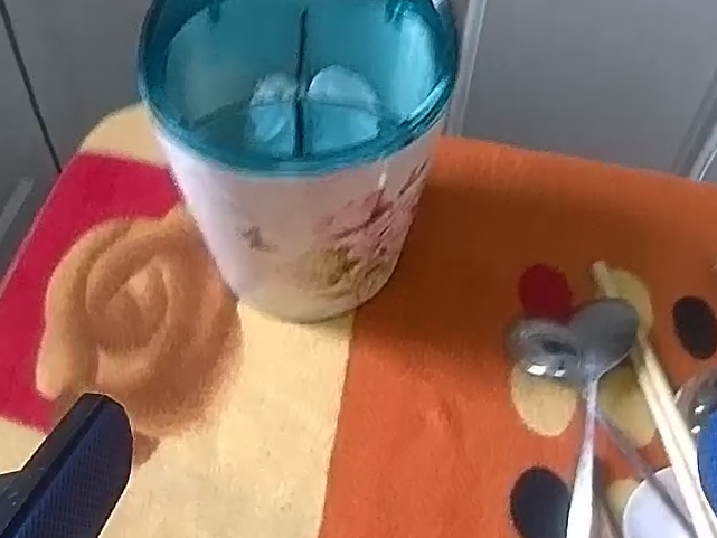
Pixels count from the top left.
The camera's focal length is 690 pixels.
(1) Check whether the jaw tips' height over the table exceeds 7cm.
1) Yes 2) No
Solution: 1)
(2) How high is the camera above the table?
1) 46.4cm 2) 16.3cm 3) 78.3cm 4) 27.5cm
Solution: 4)
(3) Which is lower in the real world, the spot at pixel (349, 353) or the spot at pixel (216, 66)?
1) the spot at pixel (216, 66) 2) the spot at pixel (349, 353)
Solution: 2)
